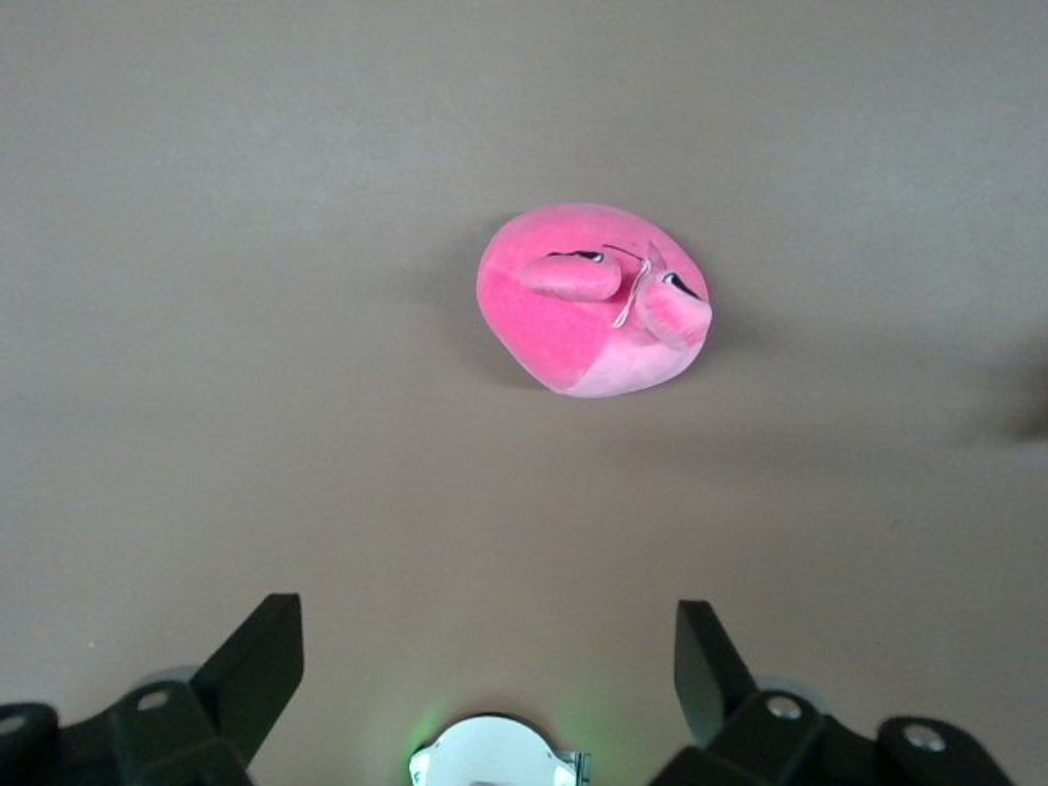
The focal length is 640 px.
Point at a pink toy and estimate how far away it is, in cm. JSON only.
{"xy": [591, 295], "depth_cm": 39.2}
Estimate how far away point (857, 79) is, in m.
0.51
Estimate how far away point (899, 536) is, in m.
0.60
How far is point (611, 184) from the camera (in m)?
0.54
